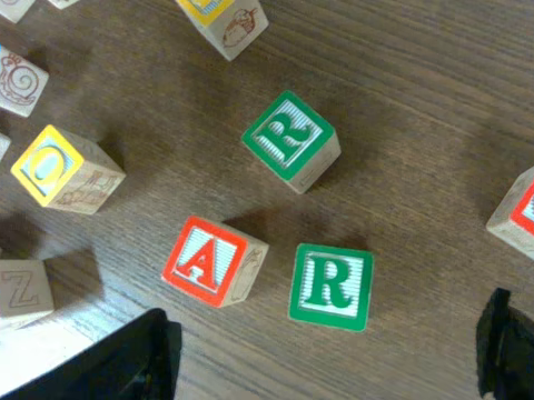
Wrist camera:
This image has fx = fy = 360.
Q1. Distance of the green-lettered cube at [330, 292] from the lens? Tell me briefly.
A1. The z-distance from the camera to the green-lettered cube at [330, 292] is 0.139m.

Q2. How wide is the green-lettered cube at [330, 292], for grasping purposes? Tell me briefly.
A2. For the green-lettered cube at [330, 292], the width is 0.030m.

